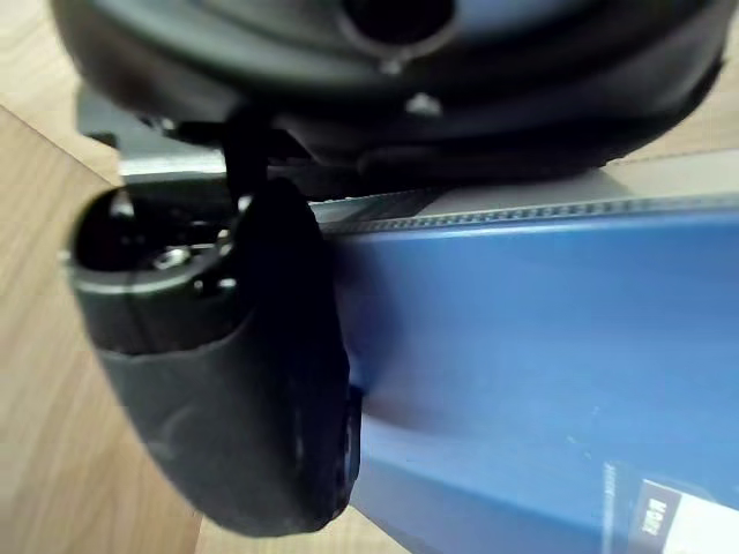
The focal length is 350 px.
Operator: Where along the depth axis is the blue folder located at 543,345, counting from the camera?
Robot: Approximately 6.8 cm.
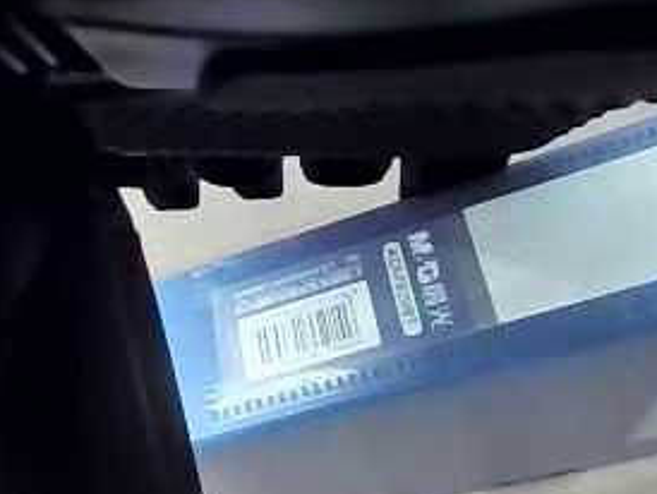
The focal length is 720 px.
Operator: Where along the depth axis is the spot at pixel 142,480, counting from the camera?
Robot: Approximately 6.6 cm.
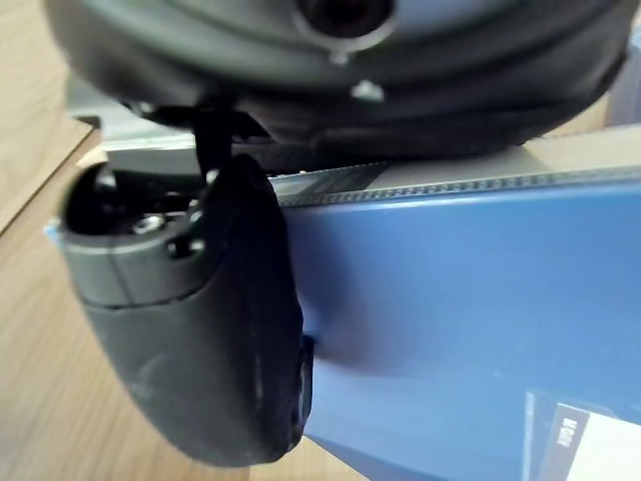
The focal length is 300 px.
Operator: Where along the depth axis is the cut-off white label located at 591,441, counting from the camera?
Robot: Approximately 7.7 cm.
